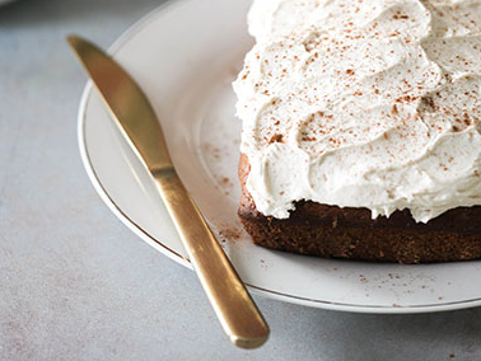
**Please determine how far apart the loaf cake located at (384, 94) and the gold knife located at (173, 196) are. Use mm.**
Around 100 mm

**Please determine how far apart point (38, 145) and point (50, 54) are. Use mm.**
Around 73 mm

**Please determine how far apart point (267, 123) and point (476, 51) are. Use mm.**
Around 98 mm

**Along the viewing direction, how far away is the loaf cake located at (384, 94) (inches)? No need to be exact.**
Around 26 in

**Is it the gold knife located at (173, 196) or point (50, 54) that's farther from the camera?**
Point (50, 54)

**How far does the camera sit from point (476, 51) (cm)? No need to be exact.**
Around 69 cm

